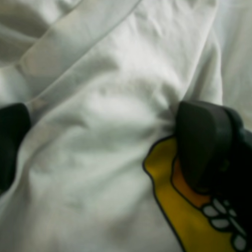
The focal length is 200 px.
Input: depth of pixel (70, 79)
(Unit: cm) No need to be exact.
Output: 10 cm
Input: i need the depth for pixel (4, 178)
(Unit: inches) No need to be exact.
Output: 3 in
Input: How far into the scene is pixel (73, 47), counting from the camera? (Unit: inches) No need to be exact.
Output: 4 in
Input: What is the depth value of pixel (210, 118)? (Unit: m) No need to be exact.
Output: 0.07 m
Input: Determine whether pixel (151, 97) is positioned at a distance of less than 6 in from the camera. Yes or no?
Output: yes
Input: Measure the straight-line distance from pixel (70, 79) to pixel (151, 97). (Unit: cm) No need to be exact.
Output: 4 cm
